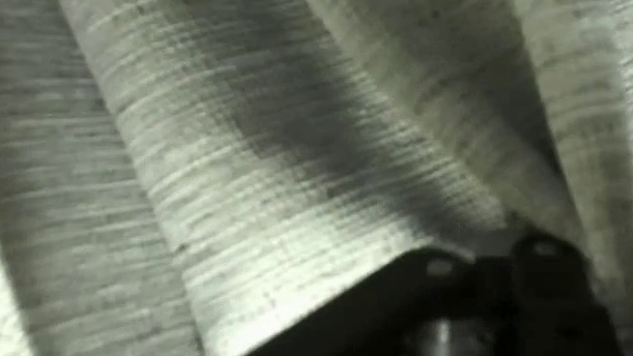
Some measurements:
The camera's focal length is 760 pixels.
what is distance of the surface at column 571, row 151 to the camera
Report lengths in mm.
139 mm

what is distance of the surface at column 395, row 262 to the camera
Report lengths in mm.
123 mm

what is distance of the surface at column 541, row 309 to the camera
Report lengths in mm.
102 mm

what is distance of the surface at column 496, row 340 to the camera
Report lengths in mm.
124 mm

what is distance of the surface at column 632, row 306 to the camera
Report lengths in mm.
116 mm

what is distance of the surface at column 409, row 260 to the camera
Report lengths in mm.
122 mm

